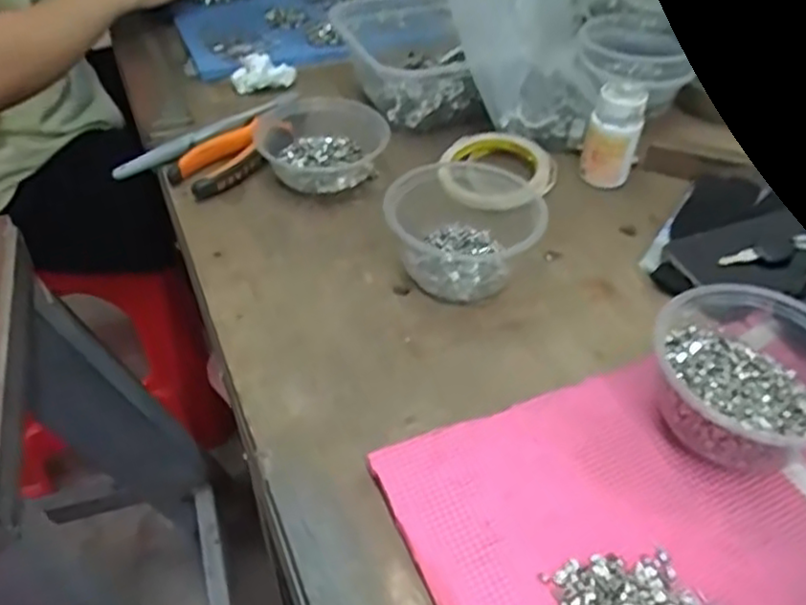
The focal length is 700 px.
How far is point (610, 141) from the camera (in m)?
0.59
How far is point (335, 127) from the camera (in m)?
0.61
